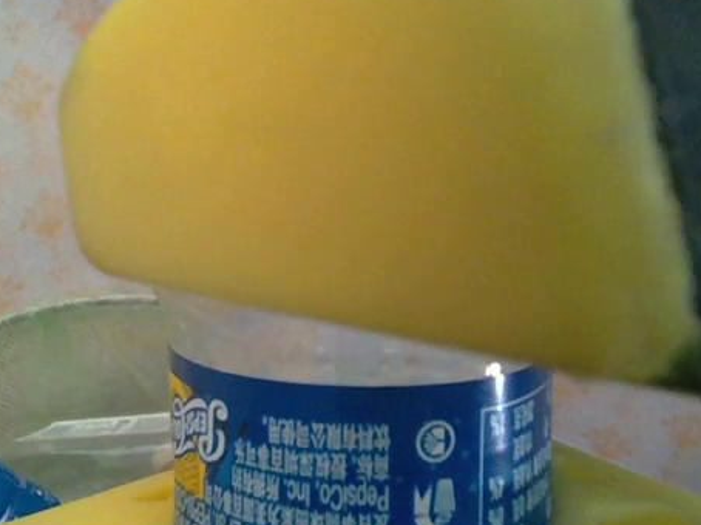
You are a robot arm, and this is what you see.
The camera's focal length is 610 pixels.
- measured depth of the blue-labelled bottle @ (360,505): 5.6 cm
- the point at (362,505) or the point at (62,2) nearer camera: the point at (362,505)
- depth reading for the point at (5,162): 55.0 cm
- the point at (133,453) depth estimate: 34.8 cm
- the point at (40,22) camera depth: 53.6 cm
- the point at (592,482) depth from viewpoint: 7.7 cm
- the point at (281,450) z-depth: 5.7 cm
